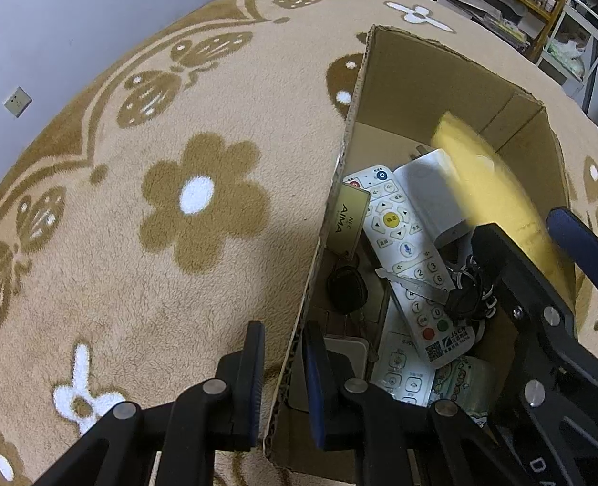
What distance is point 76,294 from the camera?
0.20 m

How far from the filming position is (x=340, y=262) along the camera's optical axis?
204mm

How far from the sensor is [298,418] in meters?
0.15

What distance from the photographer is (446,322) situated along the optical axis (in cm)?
16.5

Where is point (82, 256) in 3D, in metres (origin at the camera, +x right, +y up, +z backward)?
(-0.189, -0.010, -0.208)

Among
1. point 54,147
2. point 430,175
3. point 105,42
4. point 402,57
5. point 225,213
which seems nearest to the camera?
point 402,57

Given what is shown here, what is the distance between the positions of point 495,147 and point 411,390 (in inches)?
8.07

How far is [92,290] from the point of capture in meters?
0.20

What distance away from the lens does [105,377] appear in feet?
0.58

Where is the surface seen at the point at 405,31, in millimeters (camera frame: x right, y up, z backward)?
(70, 135, -143)

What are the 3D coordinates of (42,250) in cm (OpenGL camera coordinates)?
(-25.1, -0.4, -20.8)

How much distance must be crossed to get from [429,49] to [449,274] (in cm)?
14.8

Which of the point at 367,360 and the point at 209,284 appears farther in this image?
the point at 209,284

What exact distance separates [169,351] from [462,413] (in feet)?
0.62

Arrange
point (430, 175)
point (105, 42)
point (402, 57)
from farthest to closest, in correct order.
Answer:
1. point (105, 42)
2. point (430, 175)
3. point (402, 57)

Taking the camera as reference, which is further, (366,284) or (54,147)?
(54,147)

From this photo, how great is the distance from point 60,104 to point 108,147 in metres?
0.19

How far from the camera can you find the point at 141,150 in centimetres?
24.2

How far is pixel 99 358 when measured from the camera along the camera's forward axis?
0.18 metres

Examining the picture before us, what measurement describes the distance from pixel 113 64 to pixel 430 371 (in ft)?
1.73

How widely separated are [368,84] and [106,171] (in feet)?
0.81

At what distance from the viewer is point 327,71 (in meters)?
0.27

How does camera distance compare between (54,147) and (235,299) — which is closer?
(235,299)
